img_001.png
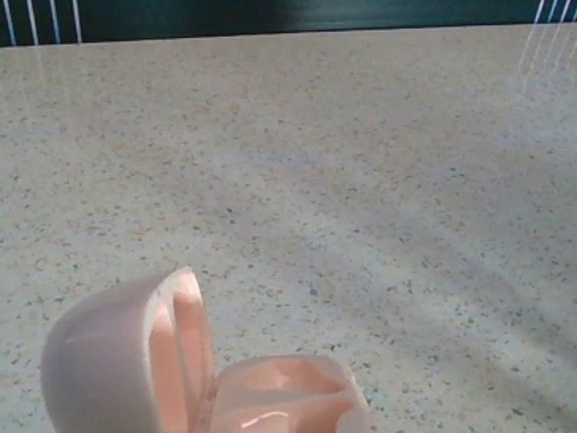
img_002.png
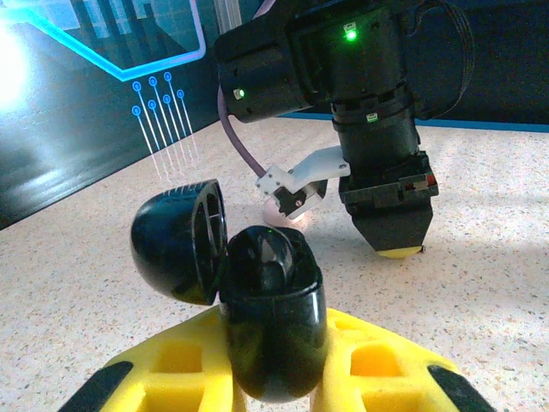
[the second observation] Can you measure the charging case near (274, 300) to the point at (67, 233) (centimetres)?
46.8 cm
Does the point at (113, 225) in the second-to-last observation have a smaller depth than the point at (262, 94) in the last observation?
no
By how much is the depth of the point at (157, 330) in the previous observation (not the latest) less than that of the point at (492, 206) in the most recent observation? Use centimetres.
28.3 cm
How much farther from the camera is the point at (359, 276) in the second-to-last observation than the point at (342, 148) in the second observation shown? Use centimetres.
9.0 cm
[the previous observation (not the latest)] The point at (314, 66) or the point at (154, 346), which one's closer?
the point at (154, 346)
